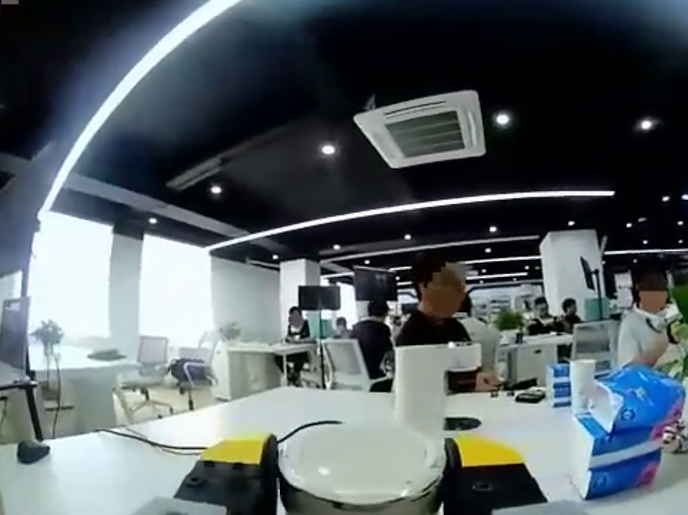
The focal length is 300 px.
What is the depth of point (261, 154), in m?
3.055
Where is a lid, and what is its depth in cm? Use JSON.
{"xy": [360, 470], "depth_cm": 8.3}
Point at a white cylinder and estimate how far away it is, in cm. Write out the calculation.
Pixel: (424, 384)
Edges: (393, 383), (446, 391)
Size in pixels = sqrt((446 - 393)**2 + (391 - 383)**2) = 54 px
Actual size ~ 12.4 cm
Depth = focal length * actual size / size in pixels = 300 * 12.4 / 54 = 68.9 cm
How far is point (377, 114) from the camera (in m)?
2.062
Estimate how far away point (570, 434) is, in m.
0.494
